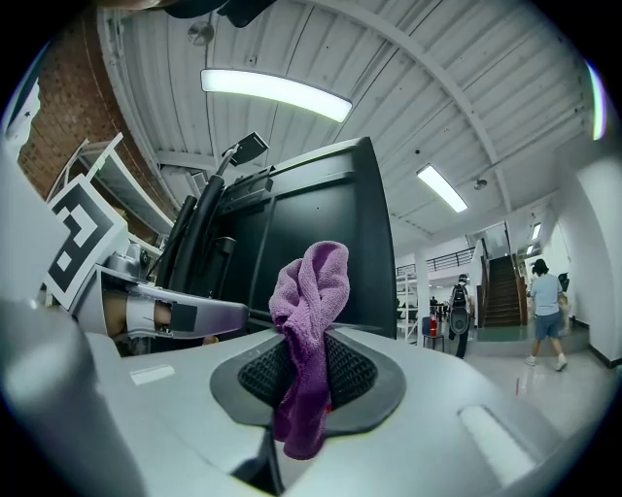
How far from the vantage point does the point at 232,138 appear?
146.0 cm

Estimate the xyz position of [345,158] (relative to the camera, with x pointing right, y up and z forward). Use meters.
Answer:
(0.099, 0.263, 0.371)

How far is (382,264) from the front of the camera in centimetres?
24.0

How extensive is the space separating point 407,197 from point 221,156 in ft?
9.919

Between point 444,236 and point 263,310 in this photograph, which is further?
point 444,236

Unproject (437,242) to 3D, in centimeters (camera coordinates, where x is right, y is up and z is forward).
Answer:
(332.1, 24.4, 314.3)

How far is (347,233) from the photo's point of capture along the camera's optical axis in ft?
0.925

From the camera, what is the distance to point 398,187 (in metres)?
2.018

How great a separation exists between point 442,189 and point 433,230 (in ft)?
7.347

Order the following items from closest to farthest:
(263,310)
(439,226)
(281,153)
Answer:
(263,310) < (281,153) < (439,226)

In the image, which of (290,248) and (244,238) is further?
(244,238)

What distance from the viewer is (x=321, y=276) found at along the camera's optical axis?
0.116m

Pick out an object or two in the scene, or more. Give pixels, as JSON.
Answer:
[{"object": "screen", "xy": [312, 242]}, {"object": "cloth", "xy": [309, 330]}]

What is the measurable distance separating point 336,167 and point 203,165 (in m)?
2.224

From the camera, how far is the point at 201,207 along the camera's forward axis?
13.97 inches

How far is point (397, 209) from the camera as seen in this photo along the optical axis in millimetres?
2527

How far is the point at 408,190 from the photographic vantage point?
6.645 feet

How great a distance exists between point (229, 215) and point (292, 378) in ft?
1.226
